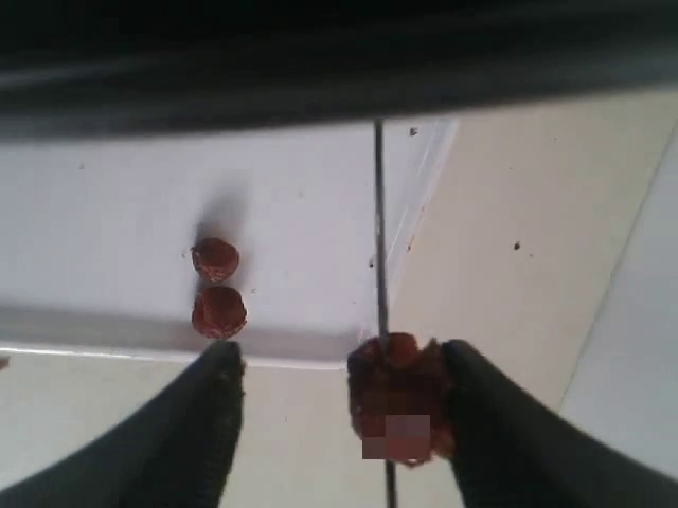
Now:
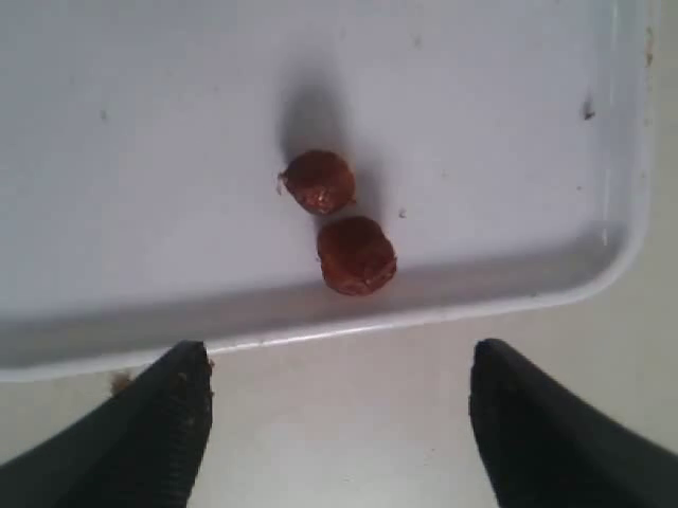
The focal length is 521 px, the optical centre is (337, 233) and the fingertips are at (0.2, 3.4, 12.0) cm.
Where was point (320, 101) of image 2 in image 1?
[229, 209]
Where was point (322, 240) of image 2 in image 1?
[203, 297]
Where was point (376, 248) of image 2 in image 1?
[236, 311]
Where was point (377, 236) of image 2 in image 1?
[238, 303]
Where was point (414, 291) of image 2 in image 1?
[250, 343]
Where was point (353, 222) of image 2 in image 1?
[227, 291]
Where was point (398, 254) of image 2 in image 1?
[247, 318]
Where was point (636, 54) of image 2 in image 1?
[403, 243]
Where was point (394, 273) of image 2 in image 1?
[240, 330]
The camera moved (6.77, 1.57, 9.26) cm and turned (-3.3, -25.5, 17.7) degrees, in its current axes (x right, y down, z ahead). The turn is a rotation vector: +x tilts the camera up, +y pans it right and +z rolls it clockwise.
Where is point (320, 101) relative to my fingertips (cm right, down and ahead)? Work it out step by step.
Match in image 1: (229, 209)
Lens distortion: small
Without the rotation = (229, 209) rotated by (3.3, 25.5, -17.7) degrees = (454, 177)
Shift in x = 454 - 320 = 134 px
Pixels from centre = 454 - 337 = 117 px
Depth = (focal length * move right - pixels from centre * move ahead) / shift = (521 * 6.77 - 117 * 9.26) / 134 = (3527.17 - 1083.42) / 134 = 2443.75 / 134 = 18.2 cm
Right of the camera = (x - centre x) * depth / focal length = (320 - 337) * 18.2 / 521 = -0.6 cm
Down from the camera = (y - centre y) * depth / focal length = (101 - 233) * 18.2 / 521 = -4.6 cm
Offset = (right, down, depth) - fingertips = (-0.6, -4.6, 18.2) - (0.2, 3.4, 12.0) = (-0.8, -8.0, 6.2) cm
Between the fingers? no
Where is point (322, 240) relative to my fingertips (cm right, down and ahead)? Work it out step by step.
Match in image 1: (203, 297)
Lens distortion: small
Without the rotation = (203, 297) rotated by (3.3, 25.5, -17.7) degrees = (456, 268)
Shift in x = 456 - 322 = 134 px
Pixels from centre = 456 - 337 = 119 px
Depth = (focal length * move right - pixels from centre * move ahead) / shift = (521 * 6.77 - 119 * 9.26) / 134 = (3527.17 - 1101.94) / 134 = 2425.23 / 134 = 18.1 cm
Right of the camera = (x - centre x) * depth / focal length = (322 - 337) * 18.1 / 521 = -0.5 cm
Down from the camera = (y - centre y) * depth / focal length = (240 - 233) * 18.1 / 521 = 0.2 cm
Offset = (right, down, depth) - fingertips = (-0.5, 0.2, 18.1) - (0.2, 3.4, 12.0) = (-0.7, -3.2, 6.1) cm
Between the fingers? no
